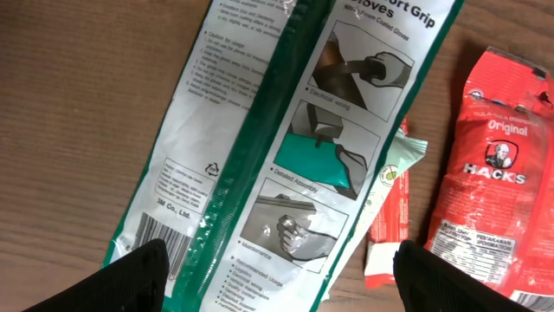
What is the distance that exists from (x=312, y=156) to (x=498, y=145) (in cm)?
11.3

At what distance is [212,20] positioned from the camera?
15.9 cm

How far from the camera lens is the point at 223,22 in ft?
0.514

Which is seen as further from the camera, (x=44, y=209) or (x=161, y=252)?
(x=44, y=209)

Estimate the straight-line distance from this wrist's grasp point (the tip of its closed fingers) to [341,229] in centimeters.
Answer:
6.8

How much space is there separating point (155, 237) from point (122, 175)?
0.049 metres

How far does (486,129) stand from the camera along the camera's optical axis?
166 mm

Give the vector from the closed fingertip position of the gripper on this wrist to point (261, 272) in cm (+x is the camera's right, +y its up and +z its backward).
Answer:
(-0.9, -3.1, -6.1)

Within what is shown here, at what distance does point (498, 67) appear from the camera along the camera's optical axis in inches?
6.56

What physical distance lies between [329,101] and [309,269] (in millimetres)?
92

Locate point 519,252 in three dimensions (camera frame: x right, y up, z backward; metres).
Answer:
(0.147, -0.058, -0.169)

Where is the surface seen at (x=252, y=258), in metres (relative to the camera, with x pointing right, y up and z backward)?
(-0.015, -0.057, -0.157)

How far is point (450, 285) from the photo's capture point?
6.7 centimetres

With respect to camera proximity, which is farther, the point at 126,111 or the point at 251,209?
the point at 126,111

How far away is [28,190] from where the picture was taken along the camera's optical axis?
0.594 ft

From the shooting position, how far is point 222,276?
0.160 metres

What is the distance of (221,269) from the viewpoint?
0.160 m

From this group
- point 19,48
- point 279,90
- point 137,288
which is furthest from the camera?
point 19,48

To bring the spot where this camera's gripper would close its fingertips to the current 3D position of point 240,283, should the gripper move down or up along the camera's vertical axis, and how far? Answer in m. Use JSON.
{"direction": "down", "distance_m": 0.038}

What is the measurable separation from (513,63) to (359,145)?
11.1cm

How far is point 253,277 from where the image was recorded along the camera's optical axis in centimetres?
15.7

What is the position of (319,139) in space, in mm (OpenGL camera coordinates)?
(22, 9, -150)

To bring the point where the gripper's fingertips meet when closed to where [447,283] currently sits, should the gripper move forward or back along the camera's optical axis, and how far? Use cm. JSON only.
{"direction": "back", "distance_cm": 2.8}

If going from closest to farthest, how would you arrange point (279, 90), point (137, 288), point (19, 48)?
point (137, 288), point (279, 90), point (19, 48)

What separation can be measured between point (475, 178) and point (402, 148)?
0.161 ft

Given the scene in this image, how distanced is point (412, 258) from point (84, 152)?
0.195 meters
